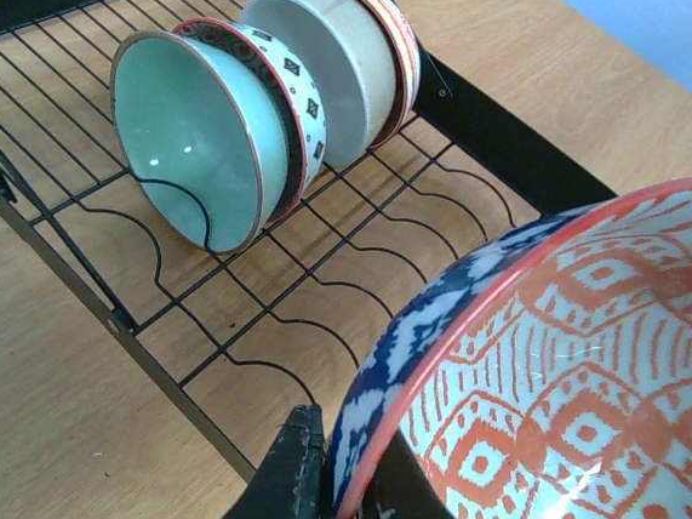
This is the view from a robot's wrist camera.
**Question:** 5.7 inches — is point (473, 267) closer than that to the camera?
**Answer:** Yes.

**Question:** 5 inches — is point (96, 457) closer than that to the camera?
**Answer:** No.

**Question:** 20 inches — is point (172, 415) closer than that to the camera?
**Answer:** Yes.

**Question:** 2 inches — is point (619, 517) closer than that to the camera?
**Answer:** No.

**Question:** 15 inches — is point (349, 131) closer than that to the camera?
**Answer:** Yes.

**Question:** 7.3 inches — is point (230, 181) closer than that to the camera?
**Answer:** No.

